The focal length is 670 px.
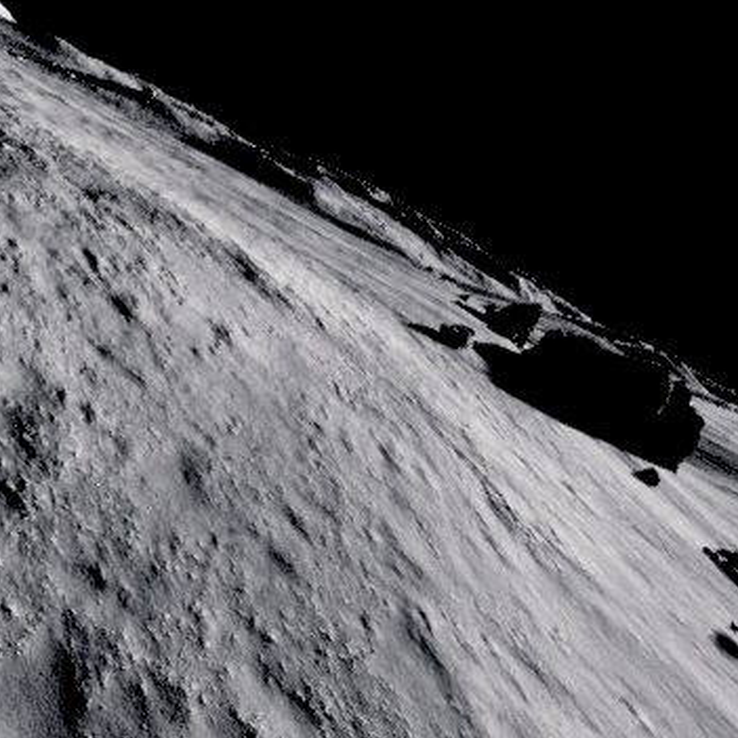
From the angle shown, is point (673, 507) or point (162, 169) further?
point (162, 169)

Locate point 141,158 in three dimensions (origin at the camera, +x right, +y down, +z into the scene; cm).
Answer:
(-1873, -1737, 5160)

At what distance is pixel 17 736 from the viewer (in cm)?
577

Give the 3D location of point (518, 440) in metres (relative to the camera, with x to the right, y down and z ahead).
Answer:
(5.99, 2.75, 30.50)

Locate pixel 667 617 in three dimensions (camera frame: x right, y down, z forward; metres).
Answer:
(8.55, 7.08, 23.08)

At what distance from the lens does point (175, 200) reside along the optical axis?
31.0 m

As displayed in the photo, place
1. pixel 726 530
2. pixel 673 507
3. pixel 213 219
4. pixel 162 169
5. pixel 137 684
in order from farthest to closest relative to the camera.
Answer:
pixel 726 530 > pixel 162 169 > pixel 673 507 > pixel 213 219 > pixel 137 684

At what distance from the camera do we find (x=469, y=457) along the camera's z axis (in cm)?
2229

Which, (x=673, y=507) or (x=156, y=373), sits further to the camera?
(x=673, y=507)

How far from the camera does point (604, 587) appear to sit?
67.9 feet

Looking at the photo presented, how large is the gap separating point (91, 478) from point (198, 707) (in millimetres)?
3102

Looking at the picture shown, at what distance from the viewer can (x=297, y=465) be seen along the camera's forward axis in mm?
12827

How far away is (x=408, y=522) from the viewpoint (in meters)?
14.2

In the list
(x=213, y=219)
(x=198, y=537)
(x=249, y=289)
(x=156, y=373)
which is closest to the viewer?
(x=198, y=537)

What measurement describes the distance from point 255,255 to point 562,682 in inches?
814

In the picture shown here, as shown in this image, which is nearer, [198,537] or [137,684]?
[137,684]

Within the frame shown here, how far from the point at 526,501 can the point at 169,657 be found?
16.5 metres

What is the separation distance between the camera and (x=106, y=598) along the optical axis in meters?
7.44

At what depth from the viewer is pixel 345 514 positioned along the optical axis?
1257cm

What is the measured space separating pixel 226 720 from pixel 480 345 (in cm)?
4824

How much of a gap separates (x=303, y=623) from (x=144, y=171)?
3538 cm

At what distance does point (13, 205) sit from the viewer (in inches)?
575

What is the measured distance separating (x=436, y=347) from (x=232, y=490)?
28265 mm
